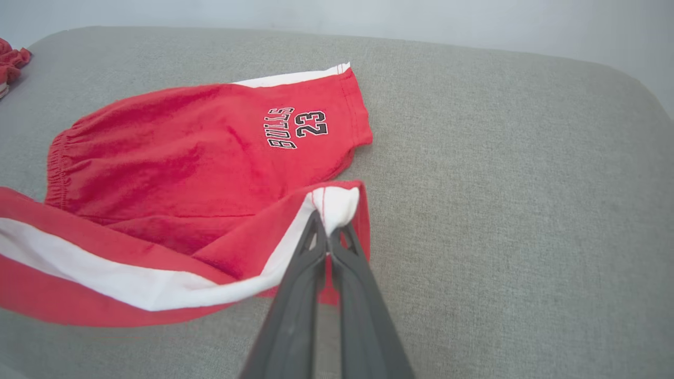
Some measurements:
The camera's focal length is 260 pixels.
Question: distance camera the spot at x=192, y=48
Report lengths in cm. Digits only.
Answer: 34.7

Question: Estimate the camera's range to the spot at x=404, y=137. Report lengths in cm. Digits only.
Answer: 25.0

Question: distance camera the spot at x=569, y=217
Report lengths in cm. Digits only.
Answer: 20.9

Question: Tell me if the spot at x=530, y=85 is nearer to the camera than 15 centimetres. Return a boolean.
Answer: False

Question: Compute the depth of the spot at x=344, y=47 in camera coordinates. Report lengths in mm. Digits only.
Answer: 337

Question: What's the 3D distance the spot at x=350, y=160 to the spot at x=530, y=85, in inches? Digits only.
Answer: 9.3

